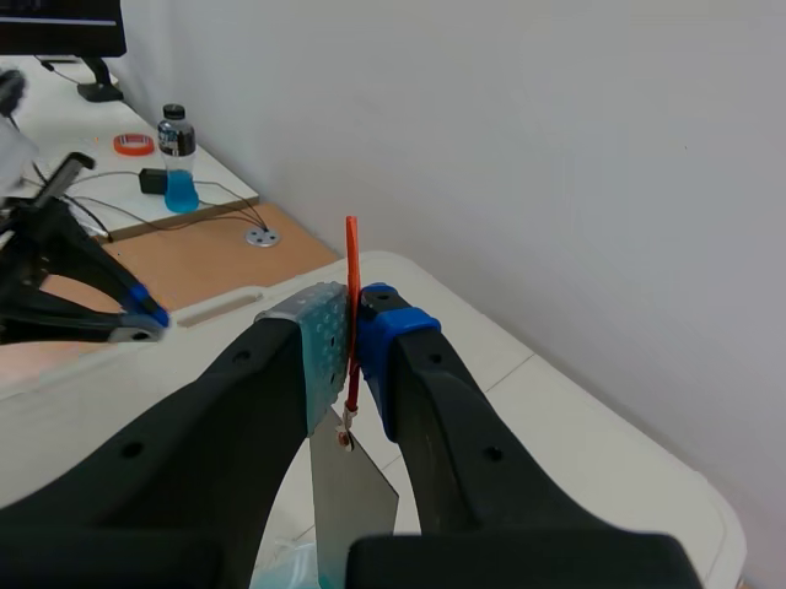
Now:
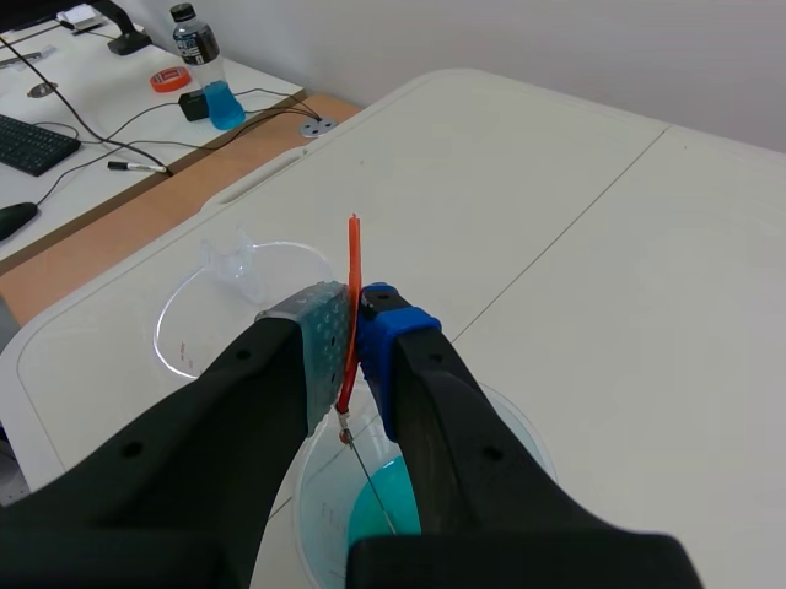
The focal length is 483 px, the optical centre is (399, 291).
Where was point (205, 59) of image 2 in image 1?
[180, 153]
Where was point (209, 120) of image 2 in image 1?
[162, 199]
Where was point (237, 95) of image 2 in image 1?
[196, 183]
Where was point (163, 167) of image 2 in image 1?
[106, 232]
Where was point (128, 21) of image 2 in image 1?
[106, 74]
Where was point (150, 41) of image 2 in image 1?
[121, 97]
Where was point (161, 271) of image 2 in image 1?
[115, 379]
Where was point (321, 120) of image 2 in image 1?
[267, 231]
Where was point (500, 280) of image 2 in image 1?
[390, 454]
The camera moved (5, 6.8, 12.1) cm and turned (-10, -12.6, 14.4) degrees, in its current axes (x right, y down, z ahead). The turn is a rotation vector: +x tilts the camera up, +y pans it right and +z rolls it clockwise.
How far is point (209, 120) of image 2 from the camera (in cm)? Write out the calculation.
In image 1: (162, 199)
Lens distortion: small
With the camera's turn undone = (162, 199) rotated by (10, 12.6, -14.4) degrees = (251, 168)
Parallax in y = 168 - 120 = 48 px
Pixels from centre = 168 - 291 = -123 px
Depth = (focal length * move down - pixels from centre * move ahead) / parallax = (483 * 6.8 - (-123) * 12.1) / 48 = (3284.4 - (-1488.3)) / 48 = 4772.7 / 48 = 99.4 cm
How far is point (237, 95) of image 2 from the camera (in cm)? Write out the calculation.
In image 1: (196, 183)
Lens distortion: small
With the camera's turn undone = (196, 183) rotated by (10, 12.6, -14.4) degrees = (275, 143)
Parallax in y = 143 - 95 = 48 px
Pixels from centre = 143 - 291 = -148 px
Depth = (focal length * move down - pixels from centre * move ahead) / parallax = (483 * 6.8 - (-148) * 12.1) / 48 = (3284.4 - (-1790.8)) / 48 = 5075.2 / 48 = 105.7 cm
